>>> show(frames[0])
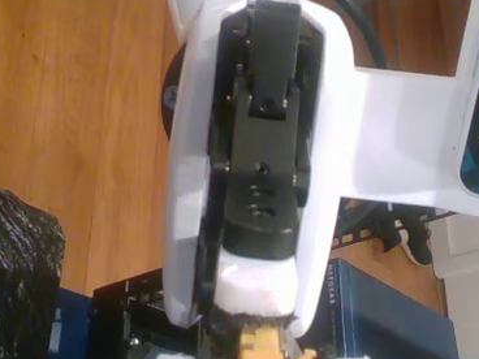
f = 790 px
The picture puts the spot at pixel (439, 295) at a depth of 4.17 metres.
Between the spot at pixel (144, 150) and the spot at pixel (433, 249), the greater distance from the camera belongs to the spot at pixel (433, 249).
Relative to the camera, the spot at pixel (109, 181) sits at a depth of 2.17 metres.
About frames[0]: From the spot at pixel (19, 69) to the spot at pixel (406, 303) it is 1.56 metres.
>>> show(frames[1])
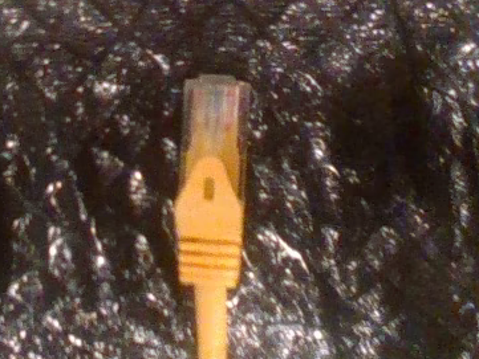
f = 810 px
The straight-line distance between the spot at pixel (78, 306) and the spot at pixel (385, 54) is 0.08 metres.
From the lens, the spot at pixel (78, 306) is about 0.16 metres away.
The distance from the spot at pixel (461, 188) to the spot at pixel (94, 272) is 0.07 metres.
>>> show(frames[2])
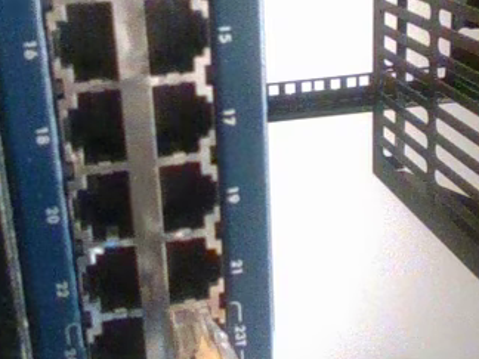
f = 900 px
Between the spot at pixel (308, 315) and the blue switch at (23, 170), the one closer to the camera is the blue switch at (23, 170).
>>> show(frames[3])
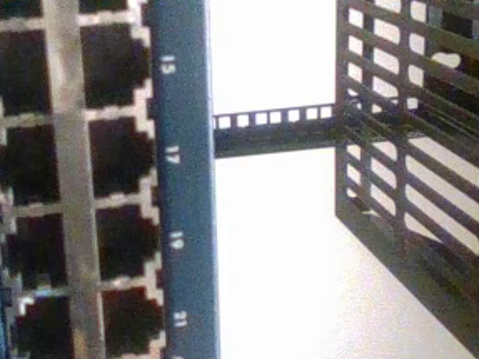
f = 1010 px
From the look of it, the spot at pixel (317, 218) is 2.65 metres from the camera.
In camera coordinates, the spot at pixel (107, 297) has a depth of 0.16 metres.
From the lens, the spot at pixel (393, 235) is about 0.51 metres away.
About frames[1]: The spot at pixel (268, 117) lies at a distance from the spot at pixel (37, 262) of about 0.05 metres.
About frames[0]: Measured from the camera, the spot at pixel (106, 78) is 2.28 metres away.
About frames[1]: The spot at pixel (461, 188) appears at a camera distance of 0.17 metres.
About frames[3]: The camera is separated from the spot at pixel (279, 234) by 2.64 metres.
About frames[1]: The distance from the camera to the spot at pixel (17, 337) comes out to 0.16 metres.
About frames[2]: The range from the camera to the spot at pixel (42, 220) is 0.15 metres.
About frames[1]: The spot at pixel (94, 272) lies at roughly 0.16 metres from the camera.
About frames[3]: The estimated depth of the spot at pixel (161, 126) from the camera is 0.15 metres.
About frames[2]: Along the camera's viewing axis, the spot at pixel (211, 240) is 0.16 metres out.
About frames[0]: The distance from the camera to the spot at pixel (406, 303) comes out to 0.68 metres.
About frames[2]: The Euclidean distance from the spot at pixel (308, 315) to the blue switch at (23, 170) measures 2.63 metres.
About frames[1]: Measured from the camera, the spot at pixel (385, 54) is 0.15 metres away.
